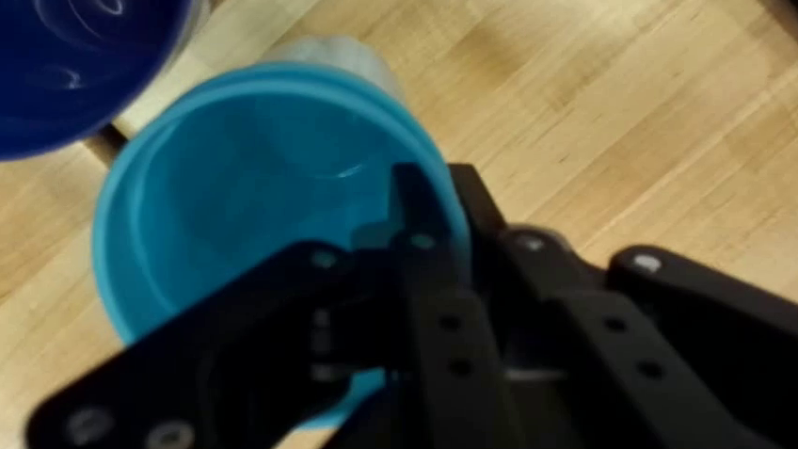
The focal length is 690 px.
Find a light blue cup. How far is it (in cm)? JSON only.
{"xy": [250, 175], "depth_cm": 21.1}
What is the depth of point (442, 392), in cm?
8.1
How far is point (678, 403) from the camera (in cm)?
8.0
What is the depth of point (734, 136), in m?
0.298
